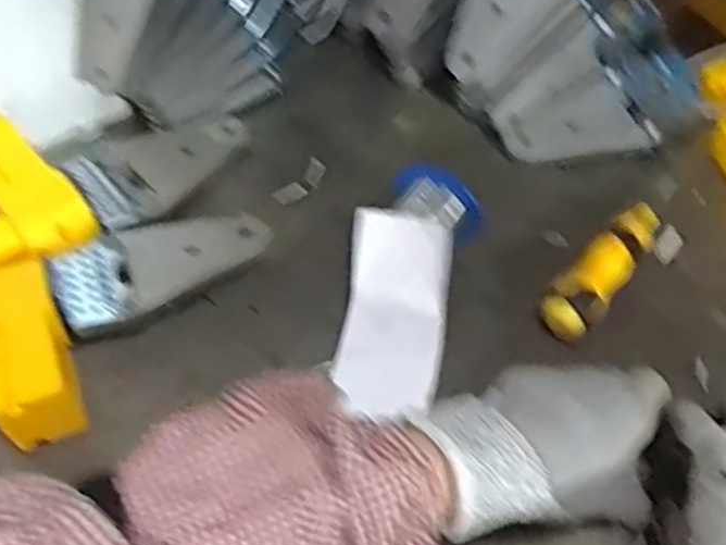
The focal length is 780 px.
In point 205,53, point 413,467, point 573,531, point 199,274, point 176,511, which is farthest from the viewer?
point 205,53

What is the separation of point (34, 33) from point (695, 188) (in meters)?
0.481

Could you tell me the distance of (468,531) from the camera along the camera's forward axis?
1.112 ft

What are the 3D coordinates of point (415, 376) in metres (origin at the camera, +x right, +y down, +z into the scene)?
(0.031, 0.062, 0.462)

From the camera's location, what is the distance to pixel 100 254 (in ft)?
1.675

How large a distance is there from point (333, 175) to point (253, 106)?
88 millimetres

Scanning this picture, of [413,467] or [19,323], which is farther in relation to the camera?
[19,323]

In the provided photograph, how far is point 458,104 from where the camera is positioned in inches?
24.04

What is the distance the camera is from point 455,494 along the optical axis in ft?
1.090

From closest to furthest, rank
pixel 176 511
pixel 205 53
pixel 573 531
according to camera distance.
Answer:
pixel 176 511, pixel 573 531, pixel 205 53

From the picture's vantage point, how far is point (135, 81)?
21.46 inches

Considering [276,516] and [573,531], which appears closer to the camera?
[276,516]

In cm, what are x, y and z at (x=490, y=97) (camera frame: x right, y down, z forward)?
(9.3, -12.8, 58.9)

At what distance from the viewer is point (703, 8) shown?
1.995 feet

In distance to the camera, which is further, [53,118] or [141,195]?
[53,118]

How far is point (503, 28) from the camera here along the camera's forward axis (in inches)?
22.53

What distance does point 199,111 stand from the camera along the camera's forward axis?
0.597 m

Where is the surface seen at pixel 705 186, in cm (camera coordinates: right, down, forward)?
(24.0, -5.9, 56.4)

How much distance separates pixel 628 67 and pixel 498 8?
0.117 meters

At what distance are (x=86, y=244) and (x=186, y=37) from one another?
6.27 inches

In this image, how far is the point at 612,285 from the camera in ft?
1.664

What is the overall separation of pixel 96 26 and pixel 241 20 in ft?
0.334

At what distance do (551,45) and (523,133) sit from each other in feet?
0.214
